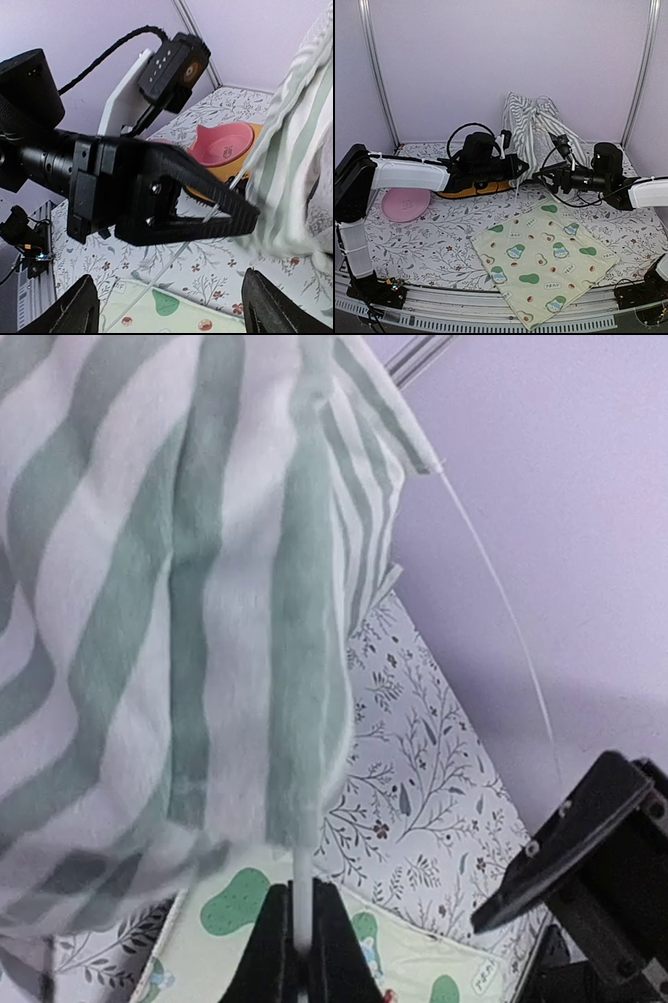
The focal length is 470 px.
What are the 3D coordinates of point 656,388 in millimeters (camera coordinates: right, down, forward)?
(400, -336, 418)

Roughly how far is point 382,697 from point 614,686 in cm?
31.0

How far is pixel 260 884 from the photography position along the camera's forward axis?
0.265 m

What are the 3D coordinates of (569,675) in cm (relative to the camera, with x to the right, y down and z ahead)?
(30.6, 0.9, 56.5)

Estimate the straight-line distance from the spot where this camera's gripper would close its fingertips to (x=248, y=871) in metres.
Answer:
0.189

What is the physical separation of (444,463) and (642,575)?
11.78 inches

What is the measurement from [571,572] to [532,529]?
7.4 centimetres

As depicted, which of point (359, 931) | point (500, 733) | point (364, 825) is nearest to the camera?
point (359, 931)

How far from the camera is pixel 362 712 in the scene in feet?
1.467

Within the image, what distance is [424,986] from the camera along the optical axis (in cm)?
30.8

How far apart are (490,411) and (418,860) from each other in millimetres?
547

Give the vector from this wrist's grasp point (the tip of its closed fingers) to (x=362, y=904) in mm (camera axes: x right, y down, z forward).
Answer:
(29, 121, 223)

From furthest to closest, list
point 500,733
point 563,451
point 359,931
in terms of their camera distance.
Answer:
point 500,733
point 563,451
point 359,931

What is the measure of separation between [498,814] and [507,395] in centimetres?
53.7

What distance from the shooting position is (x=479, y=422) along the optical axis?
1.829 ft

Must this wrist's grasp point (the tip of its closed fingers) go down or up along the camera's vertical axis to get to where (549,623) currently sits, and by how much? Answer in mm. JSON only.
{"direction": "up", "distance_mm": 107}

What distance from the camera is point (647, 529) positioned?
0.472 meters

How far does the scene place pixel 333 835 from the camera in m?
0.348

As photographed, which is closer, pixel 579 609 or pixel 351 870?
pixel 351 870

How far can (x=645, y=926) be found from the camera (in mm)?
132

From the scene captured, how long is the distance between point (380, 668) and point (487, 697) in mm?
210

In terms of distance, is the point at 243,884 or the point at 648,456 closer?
the point at 243,884

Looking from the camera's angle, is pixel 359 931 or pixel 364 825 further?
pixel 364 825

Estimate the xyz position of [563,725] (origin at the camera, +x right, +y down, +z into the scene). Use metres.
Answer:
(0.306, 0.075, 0.582)

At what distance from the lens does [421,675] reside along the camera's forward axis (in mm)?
566

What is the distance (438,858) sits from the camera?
0.423 m

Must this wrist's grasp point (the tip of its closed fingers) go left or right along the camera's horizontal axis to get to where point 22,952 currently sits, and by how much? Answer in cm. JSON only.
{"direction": "left", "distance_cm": 14.1}
